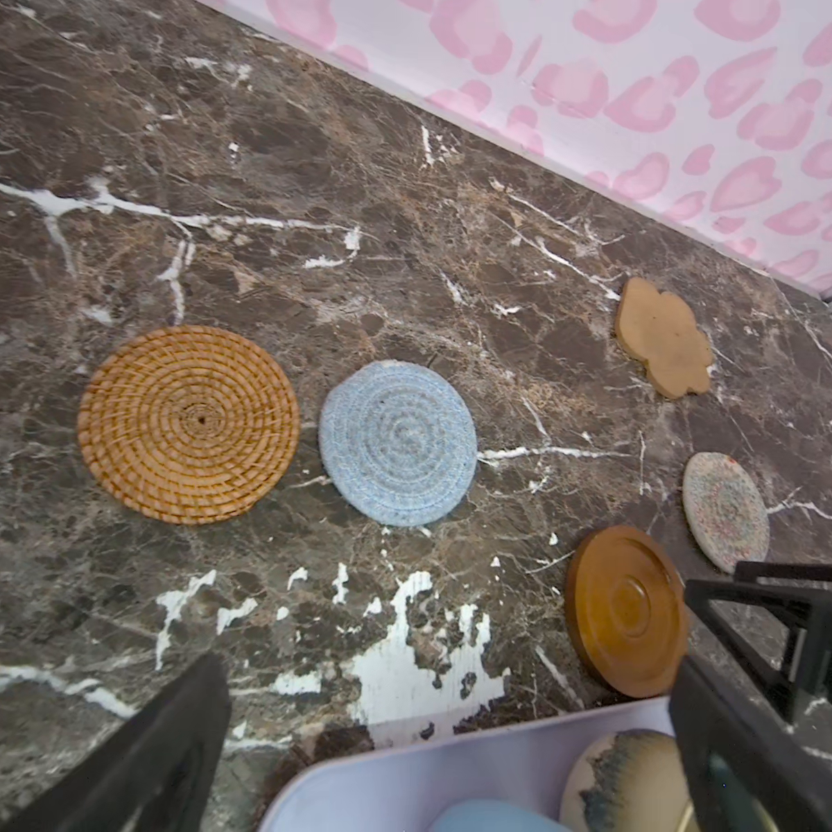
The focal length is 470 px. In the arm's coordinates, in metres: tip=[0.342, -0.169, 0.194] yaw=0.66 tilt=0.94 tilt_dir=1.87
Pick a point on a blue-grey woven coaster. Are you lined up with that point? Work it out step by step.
Blue-grey woven coaster: at (395, 420)
Spot straight below the gripper: (288, 648)
Gap right in the picture ≈ 0.050 m
Gap up in the picture ≈ 0.127 m
Picture right, in the arm's axes = (cos(yaw), sin(yaw)) = (cos(0.66), sin(0.66)) = (0.790, 0.613)
Picture up, in the arm's axes = (-sin(yaw), cos(yaw)) = (-0.613, 0.790)
Move = gap right × picture right + gap up × picture up = 0.050 × (0.790, 0.613) + 0.127 × (-0.613, 0.790) = (-0.038, 0.131) m
New position = tip + move = (0.342, -0.169) + (-0.038, 0.131) = (0.304, -0.038) m
Length of the move = √((-0.038)² + 0.131²) = 0.136 m
Lined up (within 0.02 m)? 0.136 ≥ 0.02, so no
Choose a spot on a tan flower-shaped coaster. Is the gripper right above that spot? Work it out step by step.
Tan flower-shaped coaster: at (659, 336)
Spot straight below the gripper: (288, 648)
Gap right in the picture ≈ 0.317 m
Gap up in the picture ≈ 0.252 m
Picture right, in the arm's axes = (cos(yaw), sin(yaw)) = (cos(0.66), sin(0.66)) = (0.790, 0.613)
Picture up, in the arm's axes = (-sin(yaw), cos(yaw)) = (-0.613, 0.790)
Move = gap right × picture right + gap up × picture up = 0.317 × (0.790, 0.613) + 0.252 × (-0.613, 0.790) = (0.096, 0.393) m
New position = tip + move = (0.342, -0.169) + (0.096, 0.393) = (0.438, 0.224) m
Length of the move = √(0.096² + 0.393²) = 0.405 m
Lined up (within 0.02 m)? 0.405 ≥ 0.02, so no
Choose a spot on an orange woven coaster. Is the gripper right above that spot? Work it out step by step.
Orange woven coaster: at (187, 411)
Spot straight below the gripper: (288, 648)
Gap right in the picture ≈ -0.068 m
Gap up in the picture ≈ 0.113 m
Picture right, in the arm's axes = (cos(yaw), sin(yaw)) = (cos(0.66), sin(0.66)) = (0.790, 0.613)
Picture up, in the arm's axes = (-sin(yaw), cos(yaw)) = (-0.613, 0.790)
Move = gap right × picture right + gap up × picture up = -0.068 × (0.790, 0.613) + 0.113 × (-0.613, 0.790) = (-0.123, 0.048) m
New position = tip + move = (0.342, -0.169) + (-0.123, 0.048) = (0.219, -0.121) m
Length of the move = √((-0.123)² + 0.048²) = 0.132 m
Lined up (within 0.02 m)? 0.132 ≥ 0.02, so no
